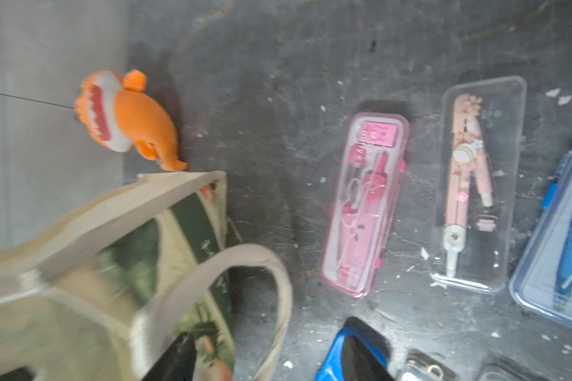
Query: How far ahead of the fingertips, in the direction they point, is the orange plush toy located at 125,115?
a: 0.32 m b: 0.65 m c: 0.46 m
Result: a
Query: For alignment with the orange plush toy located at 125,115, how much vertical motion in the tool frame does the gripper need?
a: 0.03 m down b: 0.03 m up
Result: b
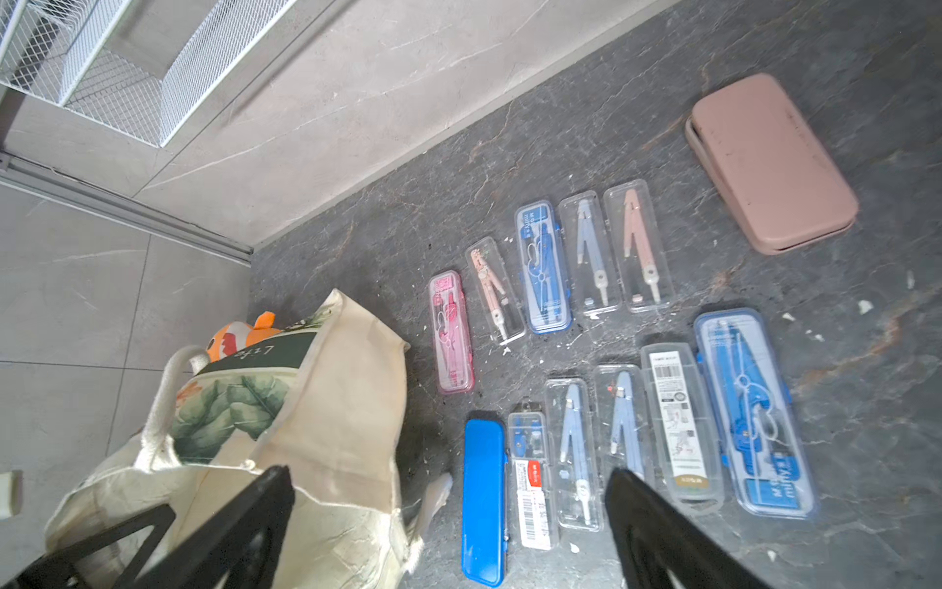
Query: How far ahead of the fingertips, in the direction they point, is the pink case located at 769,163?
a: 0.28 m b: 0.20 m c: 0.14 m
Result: a
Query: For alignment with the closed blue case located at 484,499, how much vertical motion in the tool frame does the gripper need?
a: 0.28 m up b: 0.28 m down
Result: b
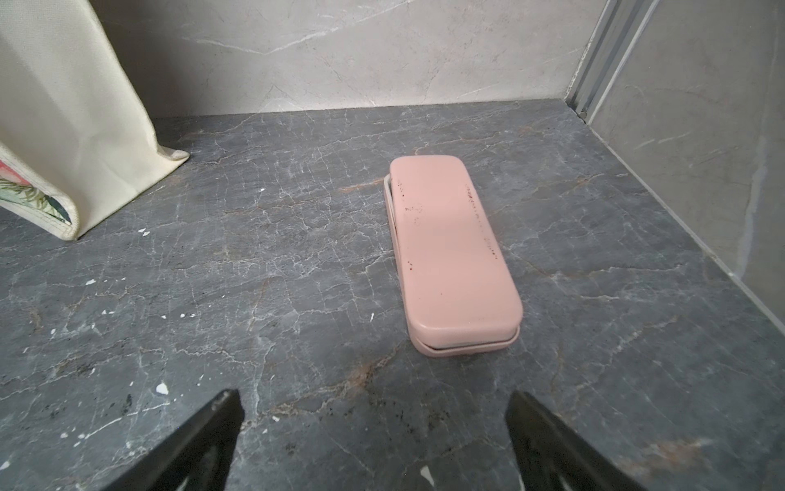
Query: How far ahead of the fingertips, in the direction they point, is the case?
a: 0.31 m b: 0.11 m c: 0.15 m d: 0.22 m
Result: b
